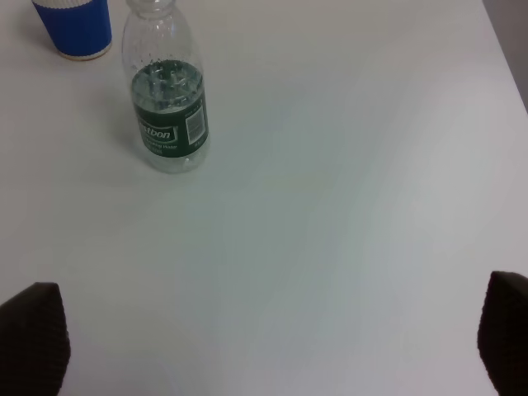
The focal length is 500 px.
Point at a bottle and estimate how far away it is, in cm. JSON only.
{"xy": [162, 65], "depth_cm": 36.1}
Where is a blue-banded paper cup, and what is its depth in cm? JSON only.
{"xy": [77, 24], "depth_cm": 49.6}
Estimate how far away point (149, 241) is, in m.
0.41
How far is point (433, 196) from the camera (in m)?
0.44
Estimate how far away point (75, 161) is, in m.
0.46
